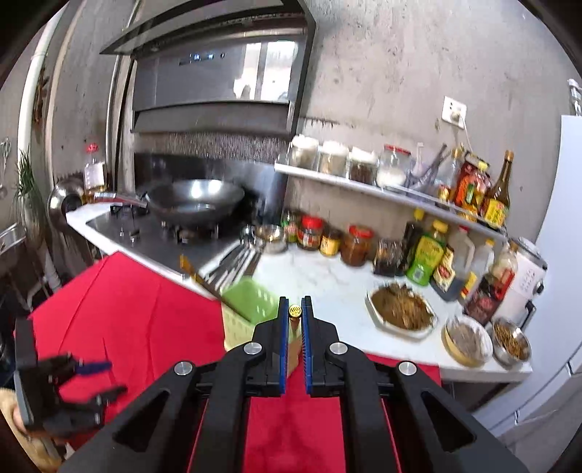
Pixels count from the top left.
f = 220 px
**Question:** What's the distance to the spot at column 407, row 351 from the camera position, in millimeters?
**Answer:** Around 450 mm

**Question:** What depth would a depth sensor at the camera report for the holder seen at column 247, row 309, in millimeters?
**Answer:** Around 408 mm

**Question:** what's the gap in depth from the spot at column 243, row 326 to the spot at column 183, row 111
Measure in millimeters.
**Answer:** Around 410 mm

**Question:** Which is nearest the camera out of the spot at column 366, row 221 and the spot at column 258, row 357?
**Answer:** The spot at column 258, row 357

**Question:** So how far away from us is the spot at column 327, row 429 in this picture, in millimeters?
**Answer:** Around 280 mm

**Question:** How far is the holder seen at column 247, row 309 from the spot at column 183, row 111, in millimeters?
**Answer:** Around 864 mm

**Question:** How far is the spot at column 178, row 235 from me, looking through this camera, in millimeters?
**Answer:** Around 682 mm

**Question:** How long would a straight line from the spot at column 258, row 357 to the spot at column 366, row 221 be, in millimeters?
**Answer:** Around 755 mm

